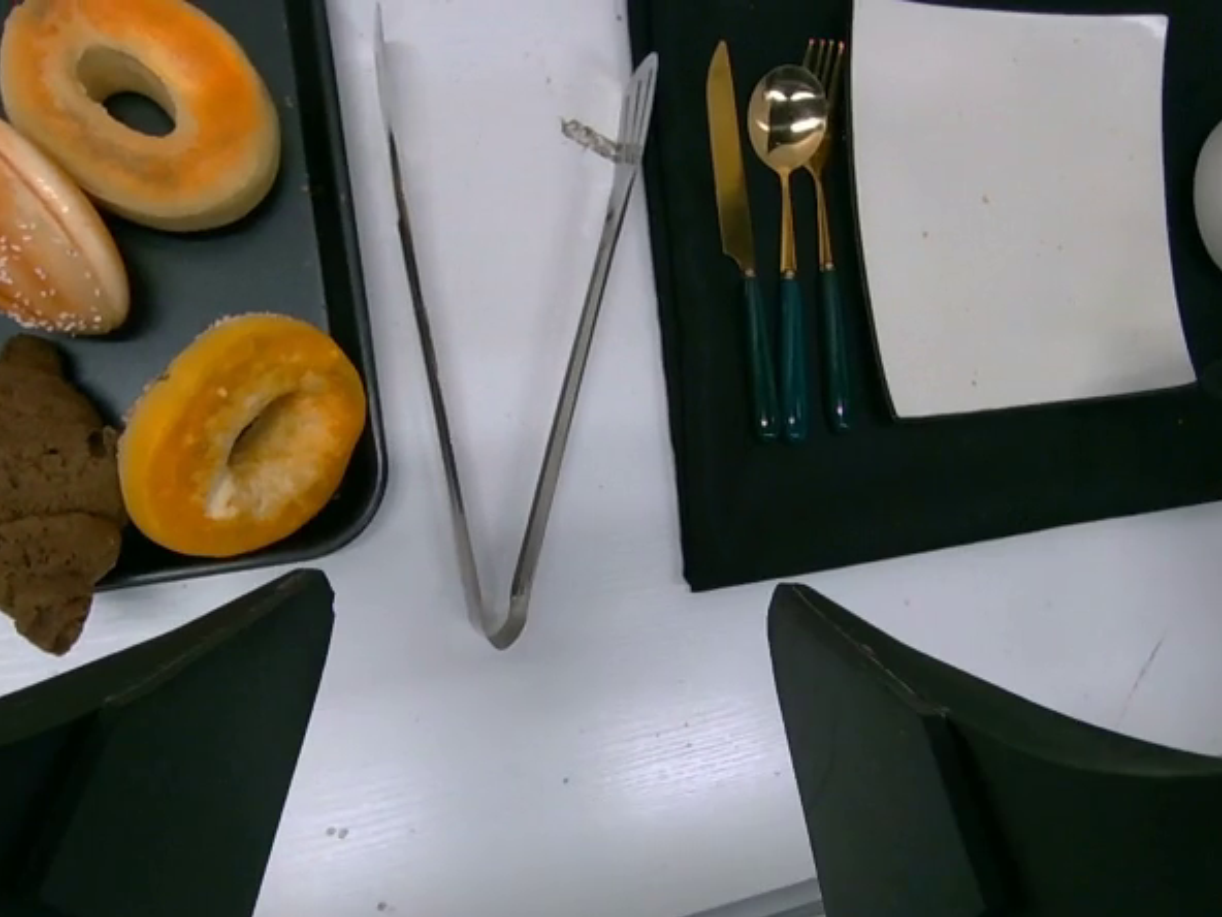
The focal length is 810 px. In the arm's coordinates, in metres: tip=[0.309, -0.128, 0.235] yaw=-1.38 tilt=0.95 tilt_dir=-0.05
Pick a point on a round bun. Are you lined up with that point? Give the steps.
Round bun: pixel (71, 52)
Going straight down, the gripper lands at: (413, 552)
Offset right in the image ≈ -0.127 m
Offset up in the image ≈ 0.179 m
Image right, in the arm's axes = (cos(yaw), sin(yaw)) = (cos(-1.38), sin(-1.38)) = (0.190, -0.982)
Image up, in the arm's axes = (-sin(yaw), cos(yaw)) = (0.982, 0.190)
Move = offset right × image right + offset up × image up = -0.127 × (0.190, -0.982) + 0.179 × (0.982, 0.190) = (0.152, 0.159) m
Goal = tip + move = (0.309, -0.128) + (0.152, 0.159) = (0.461, 0.031) m
Length of the move = √(0.152² + 0.159²) = 0.220 m
Lined up (within 0.02 m)? 0.220 ≥ 0.02, so no
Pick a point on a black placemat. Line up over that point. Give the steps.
Black placemat: pixel (768, 511)
Going straight down, the gripper lands at: (413, 552)
Offset right in the image ≈ 0.172 m
Offset up in the image ≈ 0.020 m
Image right, in the arm's axes = (cos(yaw), sin(yaw)) = (cos(-1.38), sin(-1.38)) = (0.190, -0.982)
Image up, in the arm's axes = (-sin(yaw), cos(yaw)) = (0.982, 0.190)
Move = offset right × image right + offset up × image up = 0.172 × (0.190, -0.982) + 0.020 × (0.982, 0.190) = (0.052, -0.165) m
Goal = tip + move = (0.309, -0.128) + (0.052, -0.165) = (0.361, -0.293) m
Length of the move = √(0.052² + (-0.165)²) = 0.173 m
Lined up before moving (within 0.02 m)? 0.173 ≥ 0.02, so no
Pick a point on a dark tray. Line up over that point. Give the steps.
Dark tray: pixel (285, 259)
Going straight down, the gripper lands at: (413, 552)
Offset right in the image ≈ -0.056 m
Offset up in the image ≈ 0.124 m
Image right, in the arm's axes = (cos(yaw), sin(yaw)) = (cos(-1.38), sin(-1.38)) = (0.190, -0.982)
Image up, in the arm's axes = (-sin(yaw), cos(yaw)) = (0.982, 0.190)
Move = offset right × image right + offset up × image up = -0.056 × (0.190, -0.982) + 0.124 × (0.982, 0.190) = (0.111, 0.079) m
Goal = tip + move = (0.309, -0.128) + (0.111, 0.079) = (0.420, -0.049) m
Length of the move = √(0.111² + 0.079²) = 0.136 m
Lined up before moving (within 0.02 m)? 0.136 ≥ 0.02, so no
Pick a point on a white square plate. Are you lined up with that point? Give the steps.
White square plate: pixel (1006, 129)
Going straight down, the gripper lands at: (413, 552)
Offset right in the image ≈ 0.312 m
Offset up in the image ≈ 0.229 m
Image right, in the arm's axes = (cos(yaw), sin(yaw)) = (cos(-1.38), sin(-1.38)) = (0.190, -0.982)
Image up, in the arm's axes = (-sin(yaw), cos(yaw)) = (0.982, 0.190)
Move = offset right × image right + offset up × image up = 0.312 × (0.190, -0.982) + 0.229 × (0.982, 0.190) = (0.284, -0.263) m
Goal = tip + move = (0.309, -0.128) + (0.284, -0.263) = (0.593, -0.391) m
Length of the move = √(0.284² + (-0.263)²) = 0.387 m
Lined up (within 0.02 m)? 0.387 ≥ 0.02, so no
